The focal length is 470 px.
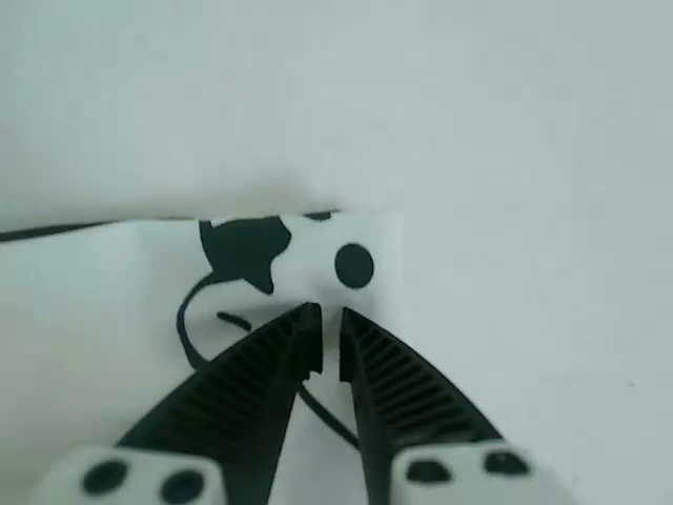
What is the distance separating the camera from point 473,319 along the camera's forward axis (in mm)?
178

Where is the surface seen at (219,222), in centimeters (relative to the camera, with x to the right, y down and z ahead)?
(-3.9, -0.9, 14.6)

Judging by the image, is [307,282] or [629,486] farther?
[629,486]

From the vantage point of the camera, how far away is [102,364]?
138mm

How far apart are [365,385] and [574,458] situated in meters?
0.132

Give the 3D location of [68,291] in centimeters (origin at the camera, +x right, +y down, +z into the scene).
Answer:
(-7.9, 1.1, 13.6)

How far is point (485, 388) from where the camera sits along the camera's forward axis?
7.00 inches

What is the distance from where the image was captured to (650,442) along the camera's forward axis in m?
0.200

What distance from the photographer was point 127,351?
0.140 m

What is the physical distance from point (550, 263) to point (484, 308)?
35mm

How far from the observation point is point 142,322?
0.142 m

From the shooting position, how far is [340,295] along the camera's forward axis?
15.1 centimetres

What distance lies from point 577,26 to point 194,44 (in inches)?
6.03

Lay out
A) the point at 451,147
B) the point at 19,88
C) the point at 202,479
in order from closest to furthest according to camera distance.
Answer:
the point at 202,479 < the point at 19,88 < the point at 451,147

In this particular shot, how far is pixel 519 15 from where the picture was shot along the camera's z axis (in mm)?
188

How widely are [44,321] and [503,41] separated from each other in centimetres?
18.6

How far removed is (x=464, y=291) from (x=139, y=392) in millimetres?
115

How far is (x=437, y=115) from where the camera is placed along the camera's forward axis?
177mm

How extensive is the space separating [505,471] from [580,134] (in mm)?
162

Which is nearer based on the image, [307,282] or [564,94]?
[307,282]

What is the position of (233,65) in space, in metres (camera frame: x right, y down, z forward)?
(-0.037, -0.061, 0.156)

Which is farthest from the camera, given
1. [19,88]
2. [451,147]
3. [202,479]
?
[451,147]
